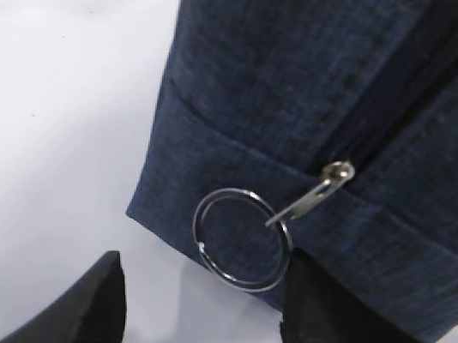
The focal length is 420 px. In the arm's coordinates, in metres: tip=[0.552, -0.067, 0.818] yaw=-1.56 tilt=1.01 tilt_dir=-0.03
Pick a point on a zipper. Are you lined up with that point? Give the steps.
Zipper: pixel (441, 43)
Where the gripper would land if lowered straight down: (189, 338)
Gap right in the picture ≈ 0.038 m
Gap up in the picture ≈ 0.019 m
Picture right, in the arm's axes = (cos(yaw), sin(yaw)) = (cos(-1.56), sin(-1.56)) = (0.011, -1.000)
Picture up, in the arm's axes = (-sin(yaw), cos(yaw)) = (1.000, 0.011)
Move = gap right · picture right + gap up · picture up = 0.038 · (0.011, -1.000) + 0.019 · (1.000, 0.011) = (0.019, -0.038) m
New position = tip + move = (0.552, -0.067) + (0.019, -0.038) = (0.571, -0.105) m
Length of the move = √(0.019² + (-0.038)²) = 0.042 m
Lined up (within 0.02 m)? 0.042 ≥ 0.02, so no
